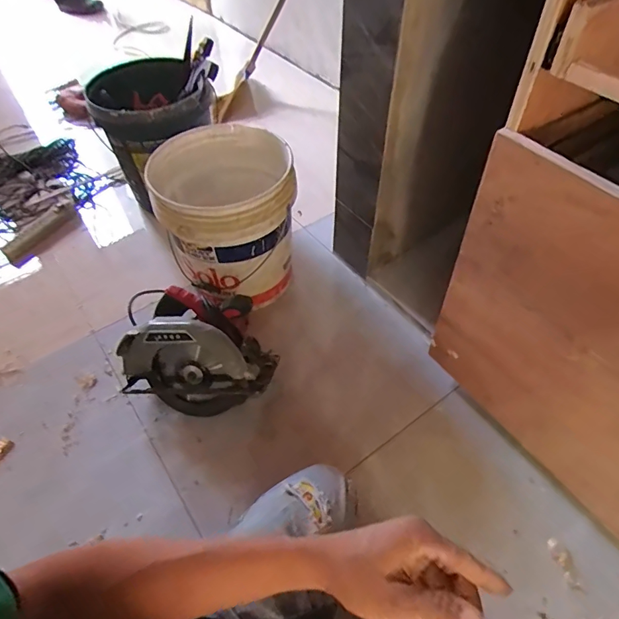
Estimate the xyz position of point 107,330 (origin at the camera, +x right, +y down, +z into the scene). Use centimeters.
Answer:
(-48.2, 5.1, 106.3)

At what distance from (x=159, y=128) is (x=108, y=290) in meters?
0.413

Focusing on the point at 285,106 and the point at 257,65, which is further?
the point at 285,106

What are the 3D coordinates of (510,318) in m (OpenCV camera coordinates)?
(0.308, 0.014, 0.681)

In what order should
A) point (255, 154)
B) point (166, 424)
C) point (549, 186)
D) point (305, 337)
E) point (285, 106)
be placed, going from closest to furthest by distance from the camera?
point (549, 186), point (166, 424), point (255, 154), point (305, 337), point (285, 106)

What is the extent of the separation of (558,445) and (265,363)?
0.533 m

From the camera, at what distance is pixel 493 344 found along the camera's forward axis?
75.4cm

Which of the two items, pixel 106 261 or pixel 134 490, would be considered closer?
pixel 134 490

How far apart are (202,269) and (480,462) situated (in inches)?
26.39

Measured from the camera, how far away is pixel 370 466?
32.21 inches

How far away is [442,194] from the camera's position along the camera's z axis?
1055mm

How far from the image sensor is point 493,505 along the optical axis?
2.542 feet

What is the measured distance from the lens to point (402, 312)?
1.093 metres

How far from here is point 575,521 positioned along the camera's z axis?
74.8cm

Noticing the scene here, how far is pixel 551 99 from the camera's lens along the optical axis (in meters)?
0.520

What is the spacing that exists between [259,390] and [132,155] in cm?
70.0

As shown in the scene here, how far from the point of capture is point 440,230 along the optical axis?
3.643 feet

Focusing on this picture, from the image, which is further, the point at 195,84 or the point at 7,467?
the point at 195,84

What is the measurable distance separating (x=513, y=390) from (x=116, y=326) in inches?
34.03

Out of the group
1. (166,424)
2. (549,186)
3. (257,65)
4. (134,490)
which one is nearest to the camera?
(549,186)

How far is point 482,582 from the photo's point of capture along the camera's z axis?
34.6 cm

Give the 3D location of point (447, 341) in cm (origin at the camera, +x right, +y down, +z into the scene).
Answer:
(26.2, 6.1, 84.7)

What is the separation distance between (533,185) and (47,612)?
632mm
